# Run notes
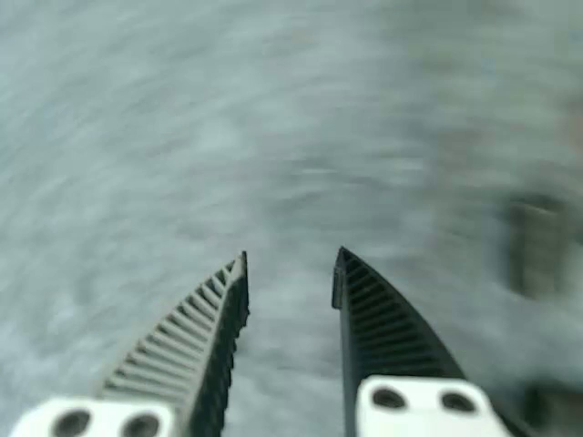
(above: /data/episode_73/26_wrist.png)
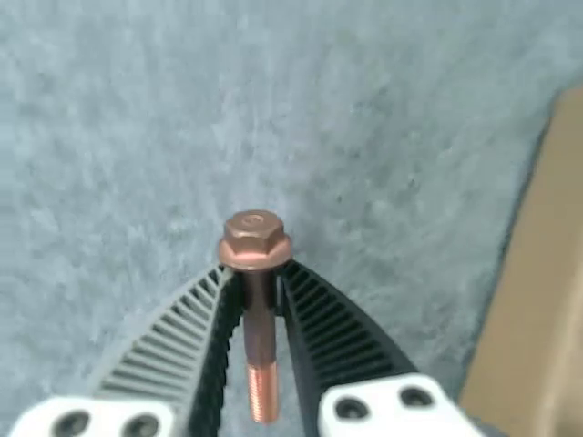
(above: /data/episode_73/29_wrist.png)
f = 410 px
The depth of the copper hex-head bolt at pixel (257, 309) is 5 inches.
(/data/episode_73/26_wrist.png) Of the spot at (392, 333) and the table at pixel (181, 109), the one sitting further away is the table at pixel (181, 109).
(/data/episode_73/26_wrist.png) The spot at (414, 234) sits 6 inches from the camera.
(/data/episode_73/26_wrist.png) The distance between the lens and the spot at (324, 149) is 5 inches.
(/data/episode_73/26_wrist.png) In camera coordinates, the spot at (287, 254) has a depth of 6 inches.
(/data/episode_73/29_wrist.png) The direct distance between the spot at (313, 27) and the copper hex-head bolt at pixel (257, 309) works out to 4 inches.
